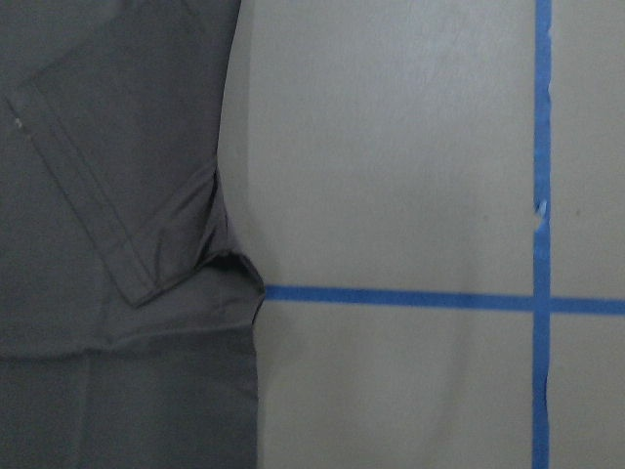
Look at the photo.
The surface at column 413, row 130 — depth? (Unit: meters)
Maybe 0.285 m.
What depth does the camera see the surface at column 444, row 334 at? (Unit: meters)
0.274 m, roughly.
Distance, the surface at column 237, row 64 to the surface at column 266, row 270? (Unit: meters)
approx 0.136 m
Estimate the distance between the camera and the surface at column 178, row 143. (Unit: meters)
Roughly 0.294 m from the viewpoint.
How far away from the viewer does the surface at column 399, row 34 sit? (Unit: meters)
Maybe 0.291 m.
Check: the surface at column 266, row 270 nearer than 0.15 m to camera? Write 1 for yes and 0 for no.
0
I'd like the distance from the camera to the surface at column 508, row 234. (Unit: meters)
0.276 m, roughly.
